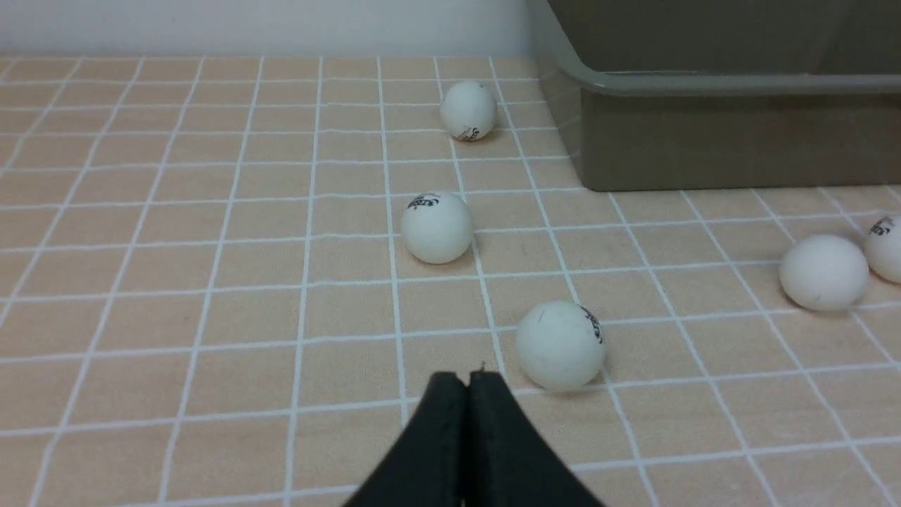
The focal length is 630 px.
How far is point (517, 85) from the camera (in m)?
0.523
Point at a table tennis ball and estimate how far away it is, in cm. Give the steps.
Location: (561, 349)
Opposite edges: (547, 302), (573, 388)
Size in the image = √((573 - 547)² + (388 - 302)²) = 90 px
Real size ≈ 3.9 cm
Depth = focal length · real size / size in the image = 630 · 3.9 / 90 = 27.3 cm
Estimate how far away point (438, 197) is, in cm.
33.3
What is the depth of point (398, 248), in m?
0.361
